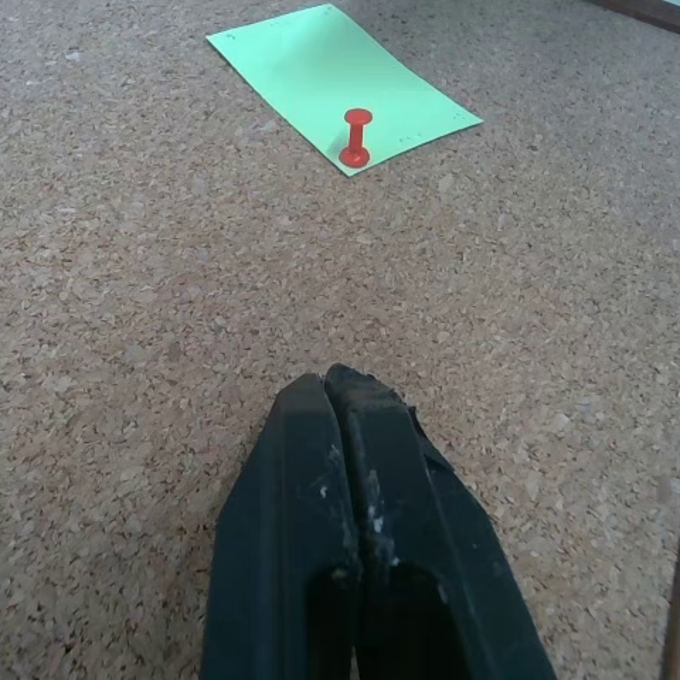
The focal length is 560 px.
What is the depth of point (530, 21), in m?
0.20
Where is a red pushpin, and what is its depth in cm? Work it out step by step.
Position in the image: (356, 136)
Endpoints: (354, 167), (358, 108)
Apparent size = √((358 − 354)² + (167 − 108)²) = 59 px
Physical size ≈ 1.5 cm
Distance from the camera = focal length × physical size ÷ apparent size = 560 × 1.5 ÷ 59 = 14.2 cm
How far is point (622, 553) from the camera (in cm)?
9.5
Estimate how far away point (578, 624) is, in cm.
8.8
